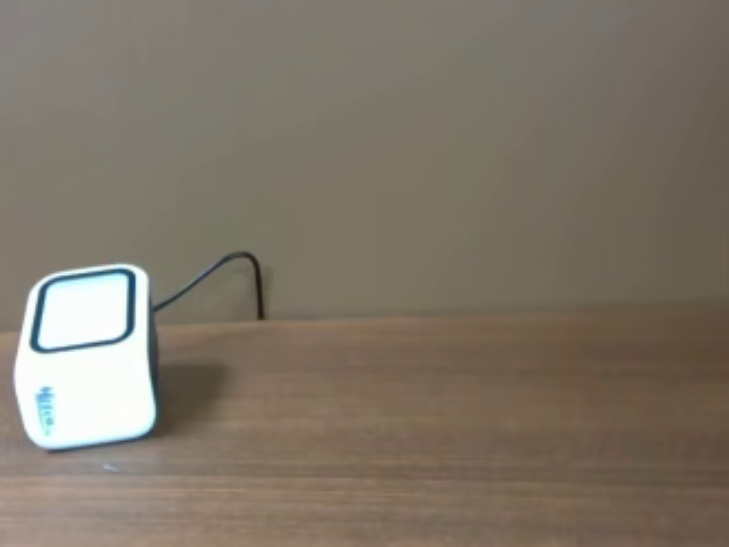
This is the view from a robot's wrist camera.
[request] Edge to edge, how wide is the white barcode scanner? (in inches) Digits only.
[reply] 3.7
